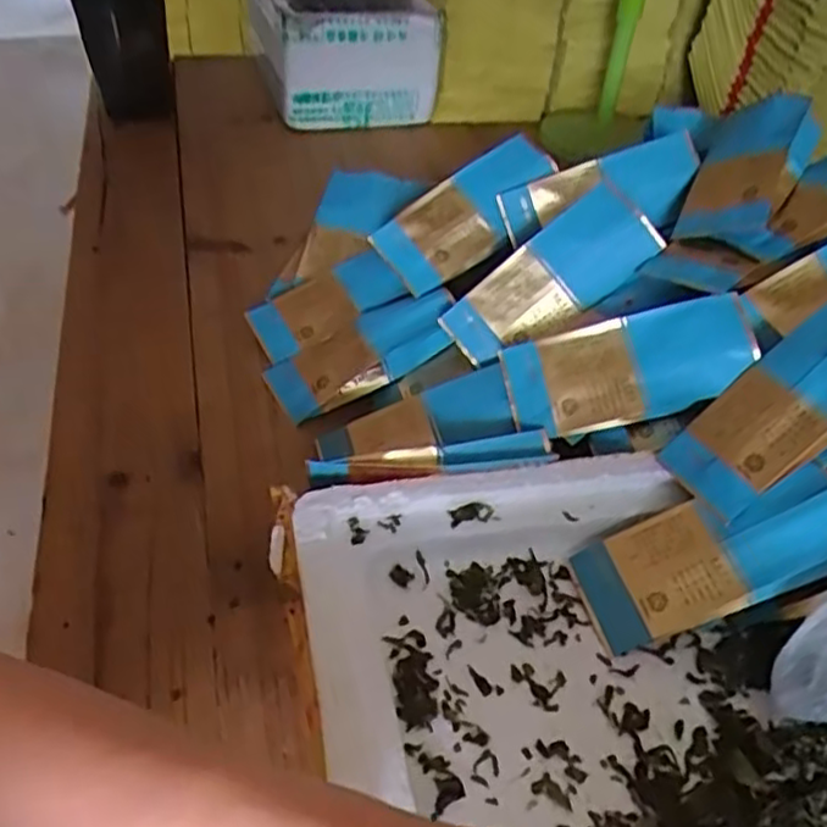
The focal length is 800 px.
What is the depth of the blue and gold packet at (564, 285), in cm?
47.5
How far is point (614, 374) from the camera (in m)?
0.42
